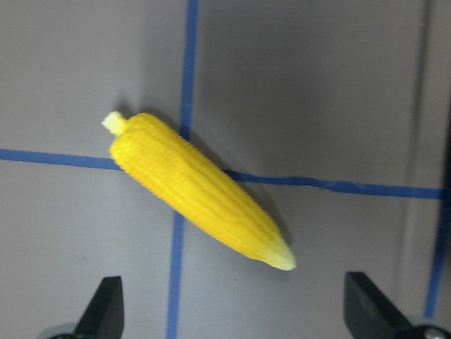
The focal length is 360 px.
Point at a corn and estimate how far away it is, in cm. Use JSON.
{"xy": [157, 158], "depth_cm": 28.0}
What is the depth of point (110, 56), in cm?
31.5
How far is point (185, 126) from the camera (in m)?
0.323
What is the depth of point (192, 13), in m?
0.310
